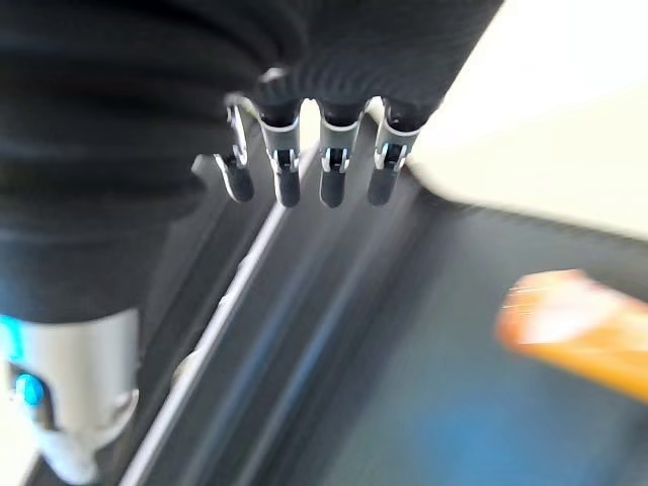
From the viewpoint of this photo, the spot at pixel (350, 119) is 5 in away.
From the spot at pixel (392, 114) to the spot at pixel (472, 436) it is 20 in.
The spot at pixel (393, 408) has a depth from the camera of 22 in.
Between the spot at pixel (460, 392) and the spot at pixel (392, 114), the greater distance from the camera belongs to the spot at pixel (460, 392).
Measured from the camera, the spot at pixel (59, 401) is 3 in away.
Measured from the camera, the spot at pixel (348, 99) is 3 in away.
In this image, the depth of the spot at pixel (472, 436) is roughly 18 in.
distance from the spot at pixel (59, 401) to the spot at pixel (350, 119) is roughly 5 in
